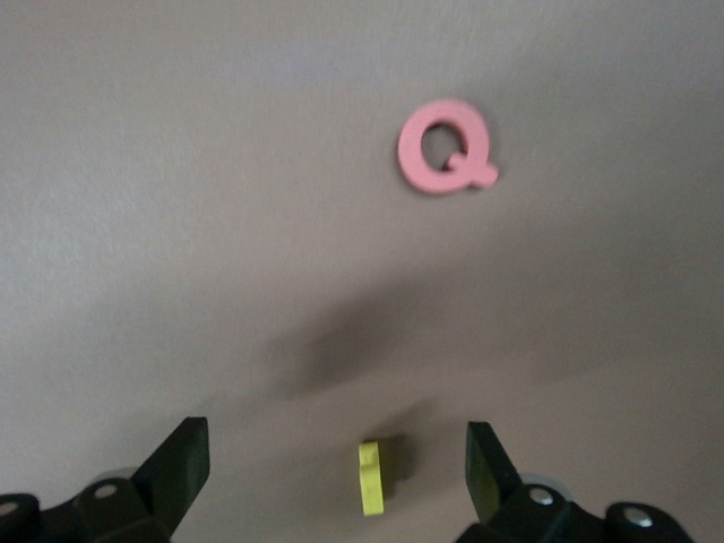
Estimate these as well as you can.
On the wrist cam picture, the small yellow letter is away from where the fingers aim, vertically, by 21 mm down.
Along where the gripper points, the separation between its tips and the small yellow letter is 12 mm.
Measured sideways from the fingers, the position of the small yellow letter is 13 mm to the right.
